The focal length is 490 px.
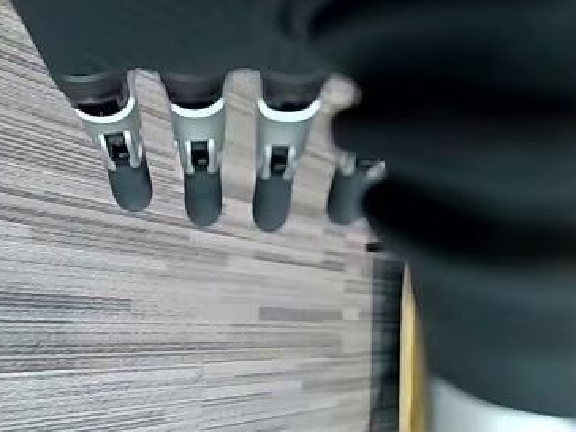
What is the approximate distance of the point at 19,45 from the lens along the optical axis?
68.3cm

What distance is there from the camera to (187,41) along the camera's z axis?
3.15 inches

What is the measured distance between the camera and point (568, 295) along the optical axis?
0.056 m

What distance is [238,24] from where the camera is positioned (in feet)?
0.245

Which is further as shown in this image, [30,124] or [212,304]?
[212,304]

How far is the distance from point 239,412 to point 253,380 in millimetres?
72

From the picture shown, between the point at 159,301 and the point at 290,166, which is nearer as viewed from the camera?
the point at 290,166

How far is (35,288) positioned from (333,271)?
28.72 inches

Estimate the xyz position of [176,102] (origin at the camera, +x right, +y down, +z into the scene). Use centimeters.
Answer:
(-2.8, -2.7, 12.6)

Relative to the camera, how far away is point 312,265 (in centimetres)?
116.4

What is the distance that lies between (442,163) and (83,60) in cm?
6.2

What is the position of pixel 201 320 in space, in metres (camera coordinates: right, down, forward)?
(-0.164, 0.196, 0.893)

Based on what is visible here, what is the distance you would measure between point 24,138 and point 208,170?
2.060 ft

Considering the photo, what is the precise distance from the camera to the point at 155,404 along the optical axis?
801 mm

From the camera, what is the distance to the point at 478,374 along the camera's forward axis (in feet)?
0.221

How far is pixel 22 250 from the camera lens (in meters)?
0.659

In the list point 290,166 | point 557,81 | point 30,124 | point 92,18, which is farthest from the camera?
point 30,124

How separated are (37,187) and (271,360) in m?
0.588

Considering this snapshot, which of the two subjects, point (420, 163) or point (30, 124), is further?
point (30, 124)

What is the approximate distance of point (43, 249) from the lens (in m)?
0.681

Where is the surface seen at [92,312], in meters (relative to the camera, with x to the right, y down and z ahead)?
(-0.302, 0.148, 0.730)

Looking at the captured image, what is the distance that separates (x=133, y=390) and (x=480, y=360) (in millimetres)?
806

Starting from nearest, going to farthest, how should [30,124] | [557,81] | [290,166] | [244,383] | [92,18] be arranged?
[557,81]
[92,18]
[290,166]
[30,124]
[244,383]
